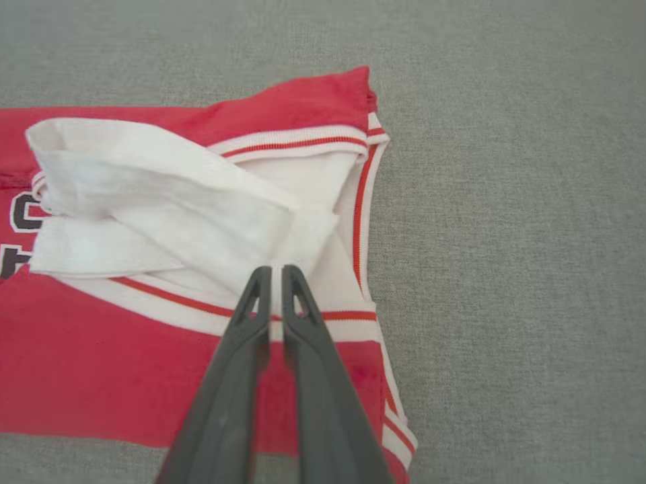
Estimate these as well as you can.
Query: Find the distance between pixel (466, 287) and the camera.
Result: 160 millimeters
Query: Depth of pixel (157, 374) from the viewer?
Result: 136 millimeters
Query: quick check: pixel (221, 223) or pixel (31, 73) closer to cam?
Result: pixel (221, 223)
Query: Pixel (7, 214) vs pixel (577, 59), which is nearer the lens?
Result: pixel (7, 214)
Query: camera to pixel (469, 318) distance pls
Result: 154 millimeters
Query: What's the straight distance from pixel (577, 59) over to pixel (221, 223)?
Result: 271 millimeters
